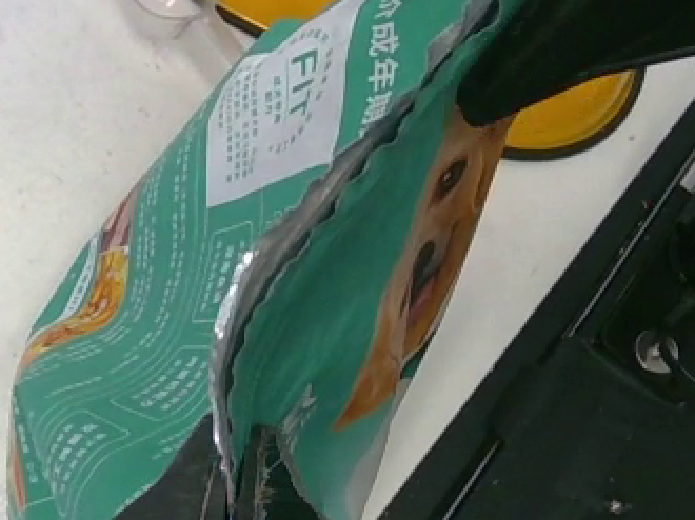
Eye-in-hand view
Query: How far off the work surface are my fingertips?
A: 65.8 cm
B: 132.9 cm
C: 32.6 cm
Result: C
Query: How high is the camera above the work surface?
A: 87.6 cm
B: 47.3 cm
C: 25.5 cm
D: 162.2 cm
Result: B
